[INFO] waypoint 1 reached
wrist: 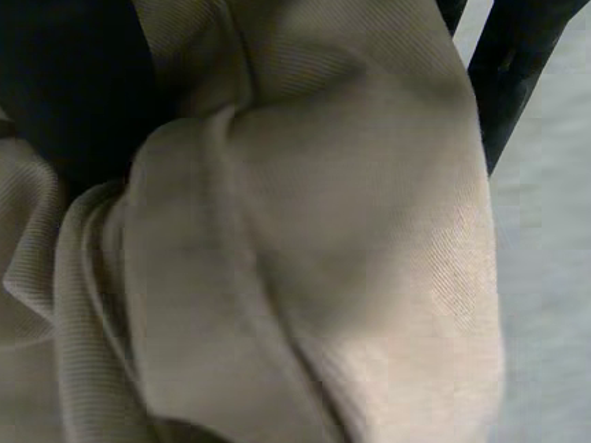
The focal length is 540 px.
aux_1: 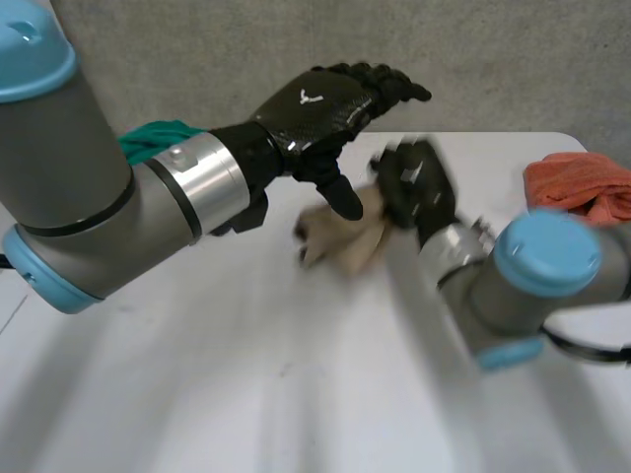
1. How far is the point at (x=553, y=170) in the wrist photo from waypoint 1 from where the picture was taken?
22.3 in
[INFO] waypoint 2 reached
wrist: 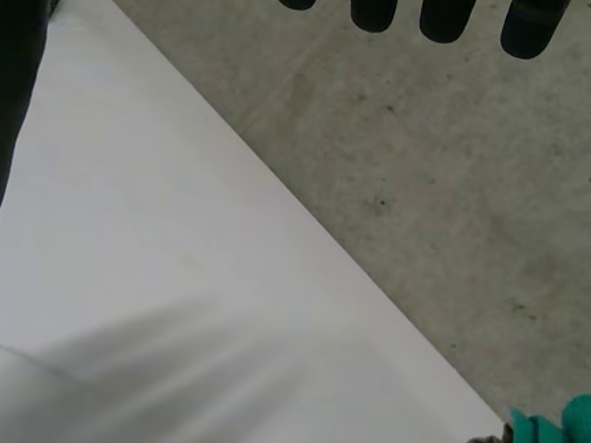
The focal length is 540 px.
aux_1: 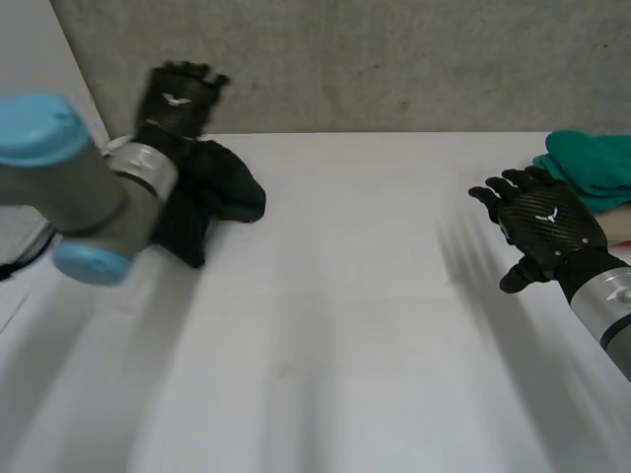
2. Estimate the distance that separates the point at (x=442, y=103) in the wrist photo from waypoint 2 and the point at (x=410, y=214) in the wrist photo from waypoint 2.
5.5 in
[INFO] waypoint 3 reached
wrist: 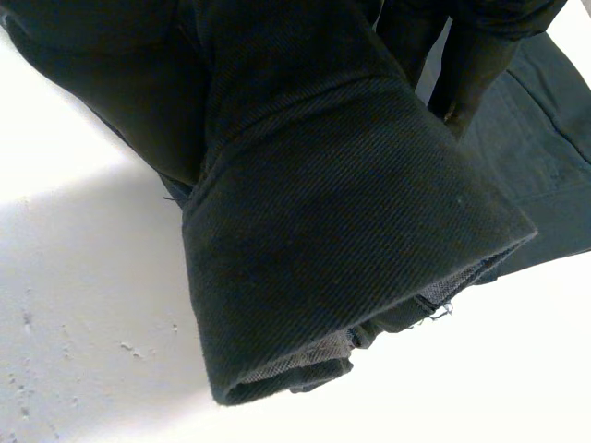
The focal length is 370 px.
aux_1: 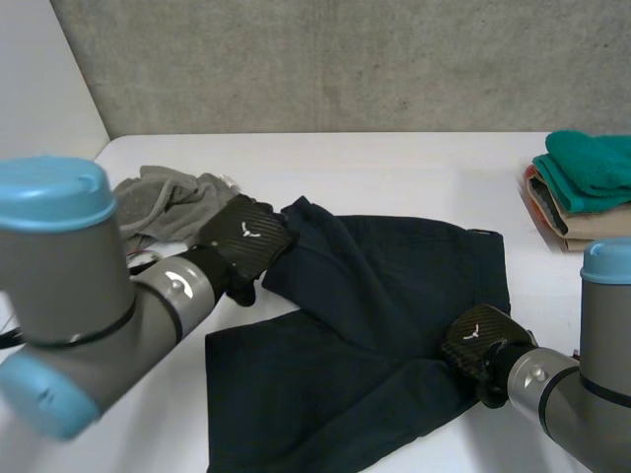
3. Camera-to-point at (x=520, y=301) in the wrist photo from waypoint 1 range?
21.5 in
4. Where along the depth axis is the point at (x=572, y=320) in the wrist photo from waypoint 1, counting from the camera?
20.8 in
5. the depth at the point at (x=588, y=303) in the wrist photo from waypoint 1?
20.8 in
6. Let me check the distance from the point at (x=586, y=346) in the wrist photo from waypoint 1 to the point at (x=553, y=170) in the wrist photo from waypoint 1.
7.0 in
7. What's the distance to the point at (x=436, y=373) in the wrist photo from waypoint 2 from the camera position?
23.8 in
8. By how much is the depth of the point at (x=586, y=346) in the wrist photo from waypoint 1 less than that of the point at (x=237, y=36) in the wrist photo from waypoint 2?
9.1 in
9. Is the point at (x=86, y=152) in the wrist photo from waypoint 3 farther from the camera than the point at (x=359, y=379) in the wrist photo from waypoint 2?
No
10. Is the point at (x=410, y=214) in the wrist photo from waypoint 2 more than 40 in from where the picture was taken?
No
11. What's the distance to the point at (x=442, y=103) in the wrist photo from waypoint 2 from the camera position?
25.9 in
